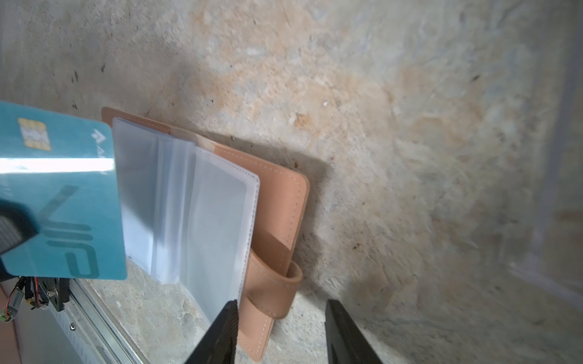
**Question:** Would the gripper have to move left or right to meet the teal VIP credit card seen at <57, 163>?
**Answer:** Left

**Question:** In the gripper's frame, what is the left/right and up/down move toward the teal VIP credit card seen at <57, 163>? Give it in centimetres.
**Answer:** Left: 10.3 cm and up: 5.8 cm

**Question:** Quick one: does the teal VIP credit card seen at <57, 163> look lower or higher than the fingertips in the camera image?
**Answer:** Higher

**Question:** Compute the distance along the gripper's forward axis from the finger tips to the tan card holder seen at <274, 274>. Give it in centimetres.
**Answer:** 0.7 cm

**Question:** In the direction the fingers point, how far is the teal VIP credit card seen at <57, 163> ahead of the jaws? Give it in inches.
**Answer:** 1.0 in

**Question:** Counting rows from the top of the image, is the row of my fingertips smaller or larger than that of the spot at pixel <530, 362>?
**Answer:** Smaller

